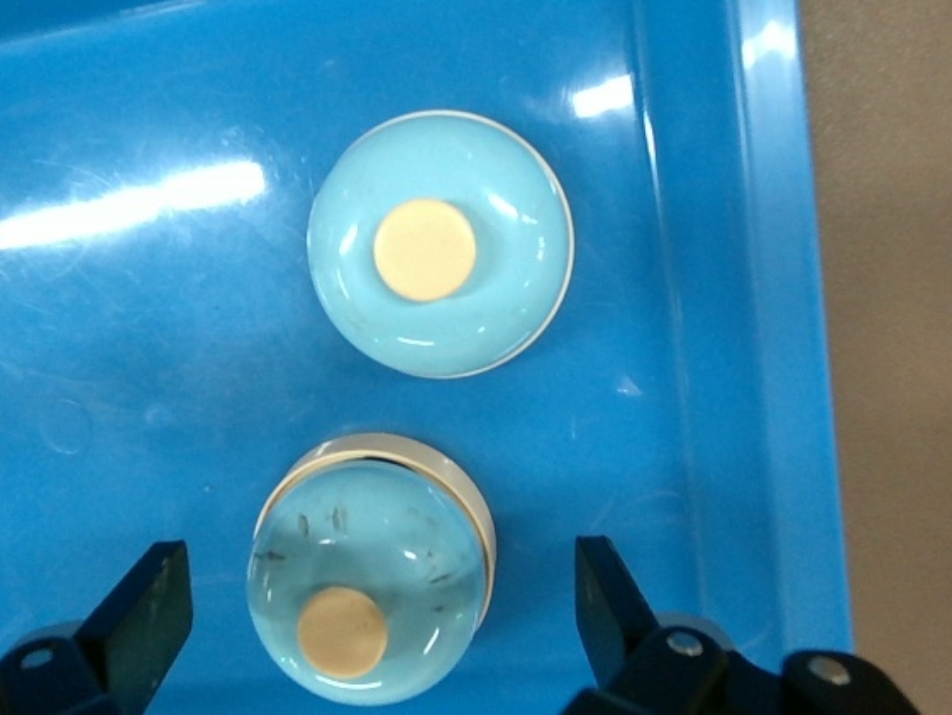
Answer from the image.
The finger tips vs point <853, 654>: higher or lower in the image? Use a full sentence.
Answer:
The finger tips are higher in the image.
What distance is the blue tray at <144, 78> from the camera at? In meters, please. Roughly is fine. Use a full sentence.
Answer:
The blue tray at <144, 78> lies at roughly 0.17 meters from the camera.
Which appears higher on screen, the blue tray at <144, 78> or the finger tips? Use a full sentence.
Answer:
In the camera image, the blue tray at <144, 78> appears higher than the finger tips.
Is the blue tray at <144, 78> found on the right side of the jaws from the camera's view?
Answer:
no
